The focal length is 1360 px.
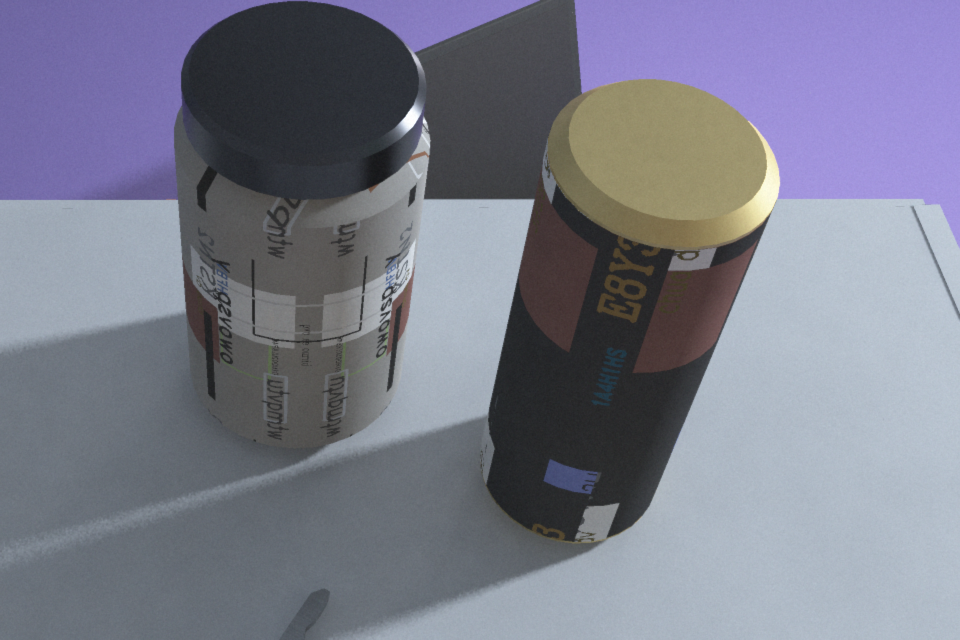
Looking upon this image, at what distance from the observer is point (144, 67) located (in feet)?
4.43

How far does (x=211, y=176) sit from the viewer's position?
32.4cm

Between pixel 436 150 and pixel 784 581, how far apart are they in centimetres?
82.6

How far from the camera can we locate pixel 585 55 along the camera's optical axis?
144.4cm

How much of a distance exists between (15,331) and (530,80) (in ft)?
2.79

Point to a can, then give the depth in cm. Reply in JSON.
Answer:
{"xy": [620, 301], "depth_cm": 30.6}

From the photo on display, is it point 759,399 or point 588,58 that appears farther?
point 588,58

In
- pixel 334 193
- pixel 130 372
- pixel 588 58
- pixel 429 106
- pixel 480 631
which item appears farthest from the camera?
pixel 588 58

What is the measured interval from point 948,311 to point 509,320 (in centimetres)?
19.1

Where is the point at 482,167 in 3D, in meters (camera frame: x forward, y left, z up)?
(1.219, -0.002, 0.136)

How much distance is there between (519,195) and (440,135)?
121 millimetres

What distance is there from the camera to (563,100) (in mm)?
1251

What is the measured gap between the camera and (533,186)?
1.27 meters

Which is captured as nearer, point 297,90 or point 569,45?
point 297,90

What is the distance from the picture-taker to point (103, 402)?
402 millimetres

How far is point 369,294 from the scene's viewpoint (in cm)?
35.1

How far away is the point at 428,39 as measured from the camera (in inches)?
56.26

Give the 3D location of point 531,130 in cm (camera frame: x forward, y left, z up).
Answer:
(124.0, -4.7, 17.2)
